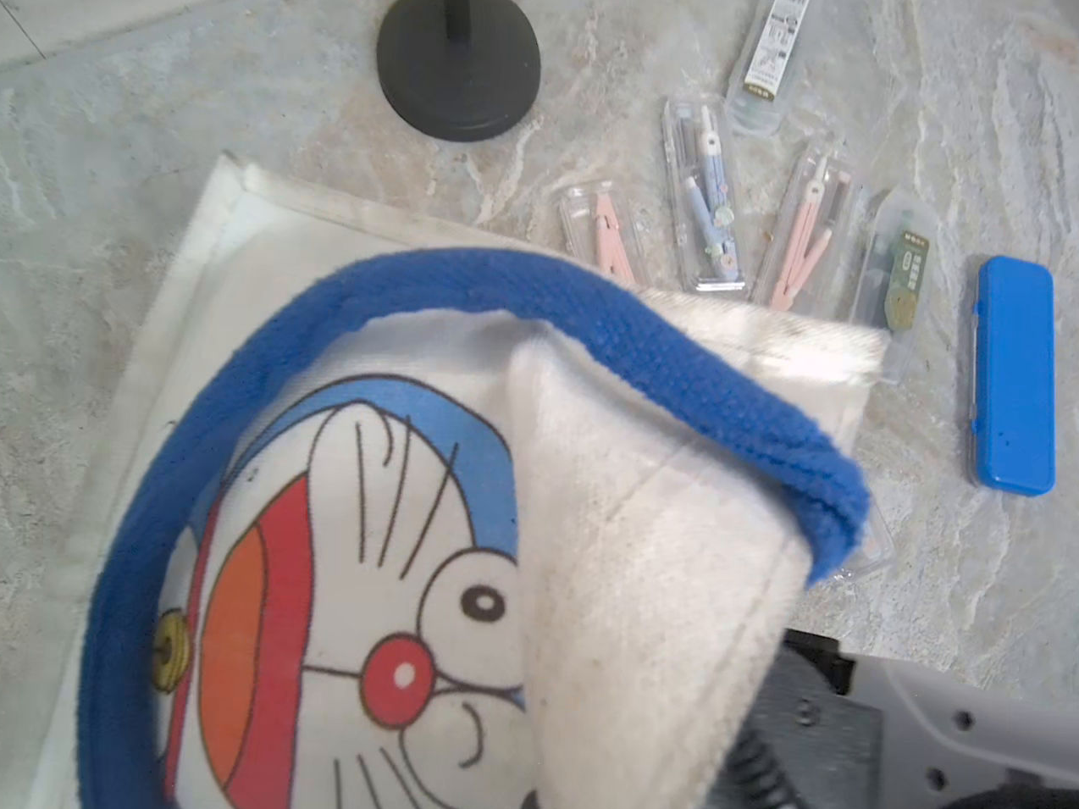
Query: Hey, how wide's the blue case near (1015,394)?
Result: 54 millimetres
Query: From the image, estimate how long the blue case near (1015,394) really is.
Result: 156 millimetres
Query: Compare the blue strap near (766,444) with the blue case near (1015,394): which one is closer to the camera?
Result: the blue strap
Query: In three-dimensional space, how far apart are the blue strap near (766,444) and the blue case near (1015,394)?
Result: 388 millimetres
